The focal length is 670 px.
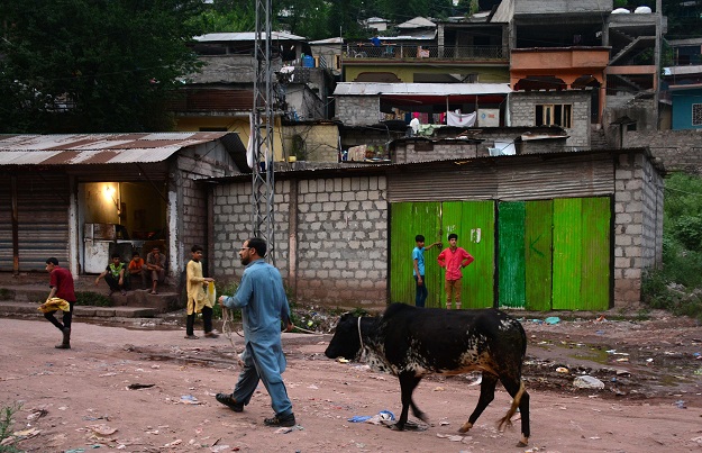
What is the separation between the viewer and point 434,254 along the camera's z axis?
1516 centimetres

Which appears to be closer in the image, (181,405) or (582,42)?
(181,405)

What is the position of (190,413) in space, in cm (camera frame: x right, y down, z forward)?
(-149, 173, 624)

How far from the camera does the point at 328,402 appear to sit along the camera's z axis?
707 cm

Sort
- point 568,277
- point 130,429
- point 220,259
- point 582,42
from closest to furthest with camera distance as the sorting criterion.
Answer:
point 130,429 < point 568,277 < point 220,259 < point 582,42

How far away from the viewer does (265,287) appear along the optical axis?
6051 mm

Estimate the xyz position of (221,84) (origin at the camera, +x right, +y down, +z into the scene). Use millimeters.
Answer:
(-5953, -6523, 31094)

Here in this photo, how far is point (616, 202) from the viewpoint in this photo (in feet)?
45.0

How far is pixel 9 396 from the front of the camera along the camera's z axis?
22.0 feet

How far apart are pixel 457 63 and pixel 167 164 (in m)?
26.5

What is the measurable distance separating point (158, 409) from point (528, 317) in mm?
9495

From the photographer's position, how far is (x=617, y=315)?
44.2 ft

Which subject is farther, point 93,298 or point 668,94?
point 668,94

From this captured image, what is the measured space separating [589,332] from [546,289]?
74.9 inches

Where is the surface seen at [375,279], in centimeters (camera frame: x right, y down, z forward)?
(57, 121, 1552)

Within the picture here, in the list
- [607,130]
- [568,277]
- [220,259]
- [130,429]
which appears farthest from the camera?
[607,130]

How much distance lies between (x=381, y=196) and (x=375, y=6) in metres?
44.2

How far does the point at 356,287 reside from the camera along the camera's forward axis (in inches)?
617

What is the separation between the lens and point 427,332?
19.9ft

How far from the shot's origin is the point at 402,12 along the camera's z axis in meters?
54.4

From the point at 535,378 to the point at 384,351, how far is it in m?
3.47

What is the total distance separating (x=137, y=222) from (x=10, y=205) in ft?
13.3

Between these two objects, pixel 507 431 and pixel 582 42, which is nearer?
pixel 507 431
